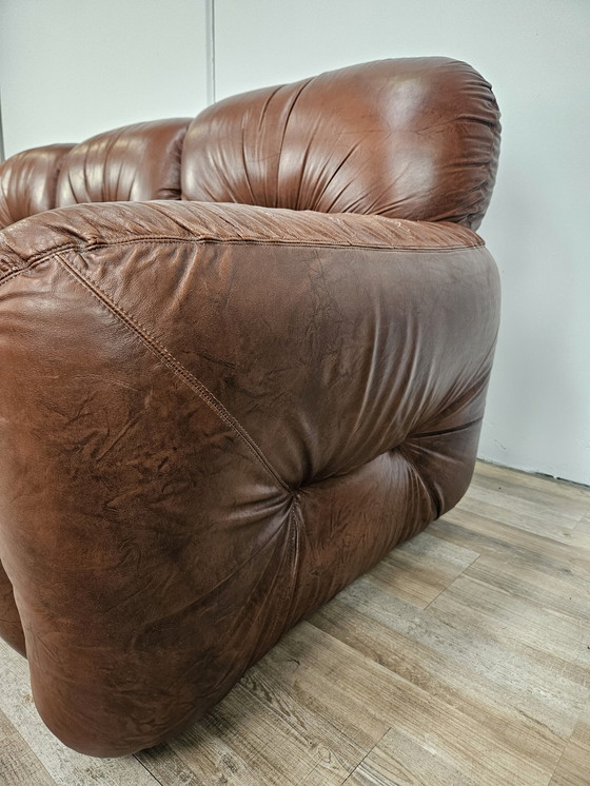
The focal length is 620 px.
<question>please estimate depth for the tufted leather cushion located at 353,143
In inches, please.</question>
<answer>47.2 in</answer>
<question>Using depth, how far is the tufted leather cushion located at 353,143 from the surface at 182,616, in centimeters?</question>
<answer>91.5 cm</answer>
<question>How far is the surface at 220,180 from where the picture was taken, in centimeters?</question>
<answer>149.1 cm</answer>
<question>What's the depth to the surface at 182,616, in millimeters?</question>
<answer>711 mm</answer>
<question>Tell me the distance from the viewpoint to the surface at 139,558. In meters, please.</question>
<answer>0.653 m</answer>
